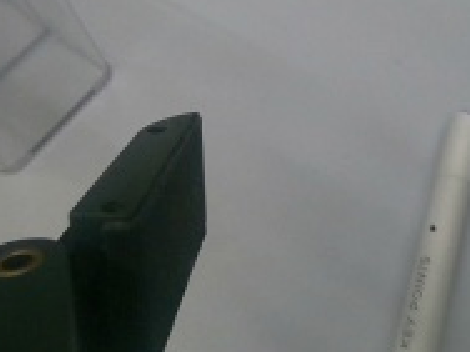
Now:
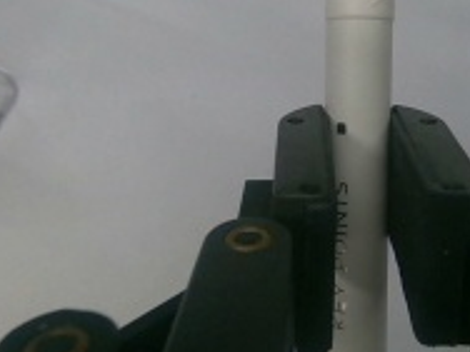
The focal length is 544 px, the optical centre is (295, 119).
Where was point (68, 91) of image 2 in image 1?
[155, 82]
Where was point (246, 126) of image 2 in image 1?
[304, 133]
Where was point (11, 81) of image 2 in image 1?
[109, 67]
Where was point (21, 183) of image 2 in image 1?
[96, 149]
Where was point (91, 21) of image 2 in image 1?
[187, 31]
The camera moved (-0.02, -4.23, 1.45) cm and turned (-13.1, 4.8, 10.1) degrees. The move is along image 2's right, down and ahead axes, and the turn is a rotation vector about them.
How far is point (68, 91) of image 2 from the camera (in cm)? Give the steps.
Same point in image 1: (155, 82)
Lens distortion: small
Without the rotation = (155, 82) rotated by (13.1, -4.8, -10.1) degrees = (83, -18)
Disparity in y = -18 − 91 = -109 px
Pixels from centre = -18 − 119 = -137 px
Depth = (focal length × move down − pixels from centre × move ahead) ÷ disparity = (544 × (-4.23) − (-137) × 1.45) ÷ (-109) = (-2301.12 − (-198.65)) ÷ (-109) = -2102.47 ÷ (-109) = 19.3 cm
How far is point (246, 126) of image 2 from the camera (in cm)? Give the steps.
Same point in image 1: (304, 133)
Lens distortion: small
Without the rotation = (304, 133) rotated by (13.1, -4.8, -10.1) degrees = (249, 10)
Disparity in y = 10 − 126 = -116 px
Pixels from centre = 10 − 119 = -109 px
Depth = (focal length × move down − pixels from centre × move ahead) ÷ disparity = (544 × (-4.23) − (-109) × 1.45) ÷ (-116) = (-2301.12 − (-158.05)) ÷ (-116) = -2143.07 ÷ (-116) = 18.5 cm
